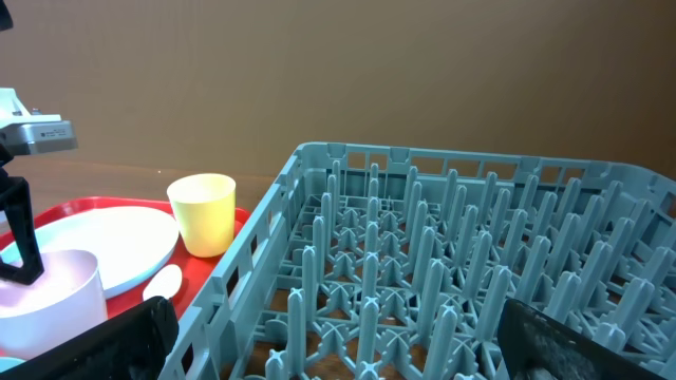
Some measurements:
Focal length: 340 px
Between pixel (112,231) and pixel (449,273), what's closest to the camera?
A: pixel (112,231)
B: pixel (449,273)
B
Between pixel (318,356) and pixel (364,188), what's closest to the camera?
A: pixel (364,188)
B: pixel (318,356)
B
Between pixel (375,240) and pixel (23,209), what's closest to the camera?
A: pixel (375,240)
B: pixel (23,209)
B
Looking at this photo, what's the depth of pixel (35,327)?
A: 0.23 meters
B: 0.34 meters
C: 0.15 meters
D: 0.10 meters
A
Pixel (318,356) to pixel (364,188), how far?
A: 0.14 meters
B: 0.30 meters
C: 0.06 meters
B
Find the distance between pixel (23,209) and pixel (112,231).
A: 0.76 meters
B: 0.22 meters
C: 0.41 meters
B
